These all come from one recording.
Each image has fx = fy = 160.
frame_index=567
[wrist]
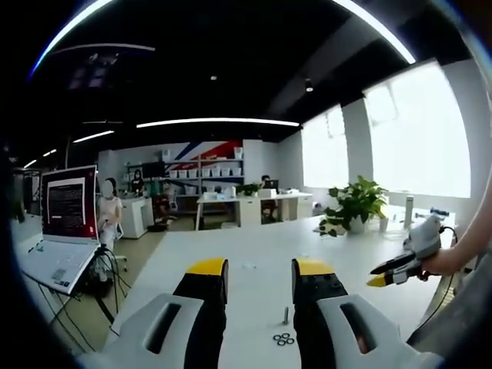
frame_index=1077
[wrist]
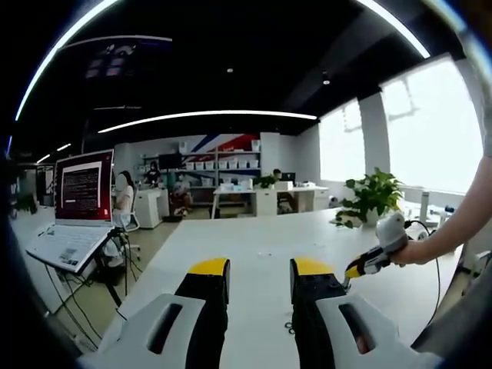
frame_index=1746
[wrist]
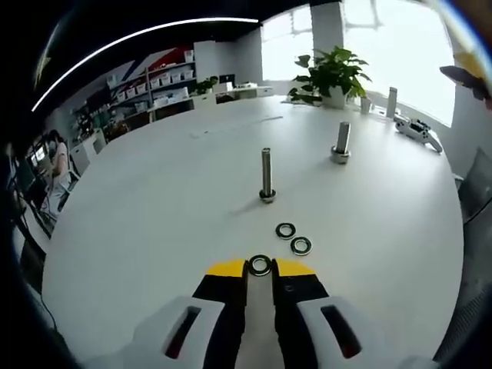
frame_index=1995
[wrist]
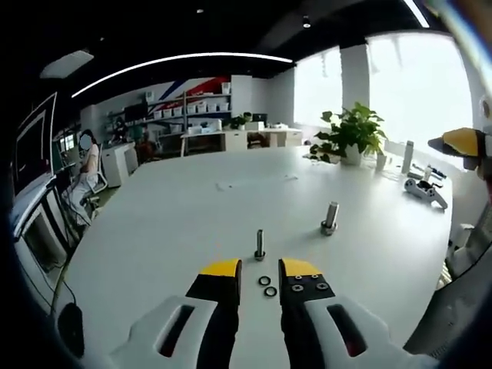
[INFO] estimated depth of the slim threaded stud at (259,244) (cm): 25
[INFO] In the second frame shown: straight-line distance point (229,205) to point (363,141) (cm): 418
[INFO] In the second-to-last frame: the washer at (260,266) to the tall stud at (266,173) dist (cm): 9
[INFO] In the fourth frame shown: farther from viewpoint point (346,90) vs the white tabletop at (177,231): point (346,90)
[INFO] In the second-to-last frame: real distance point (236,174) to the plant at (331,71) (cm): 72
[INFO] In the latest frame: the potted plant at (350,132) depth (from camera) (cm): 72
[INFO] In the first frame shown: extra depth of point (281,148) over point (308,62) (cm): 326
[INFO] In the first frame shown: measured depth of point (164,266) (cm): 55
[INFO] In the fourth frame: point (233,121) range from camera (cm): 325
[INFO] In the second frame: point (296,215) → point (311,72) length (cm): 303
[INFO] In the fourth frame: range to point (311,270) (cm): 9
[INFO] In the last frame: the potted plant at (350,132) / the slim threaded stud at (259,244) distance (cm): 78
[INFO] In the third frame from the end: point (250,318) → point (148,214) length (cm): 381
